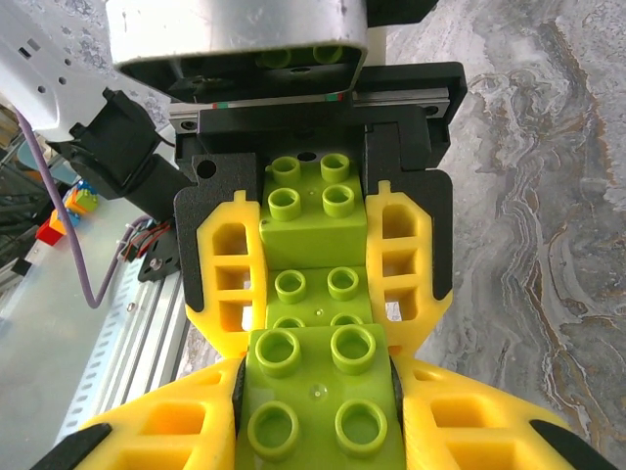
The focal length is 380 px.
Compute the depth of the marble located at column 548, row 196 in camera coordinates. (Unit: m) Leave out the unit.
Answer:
0.204
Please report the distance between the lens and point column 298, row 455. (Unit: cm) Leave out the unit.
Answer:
6.9
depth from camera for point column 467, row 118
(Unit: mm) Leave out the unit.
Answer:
273
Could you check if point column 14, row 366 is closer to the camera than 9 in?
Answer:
no
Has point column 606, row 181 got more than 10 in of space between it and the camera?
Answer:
no
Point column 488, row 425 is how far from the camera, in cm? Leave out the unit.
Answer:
6.4
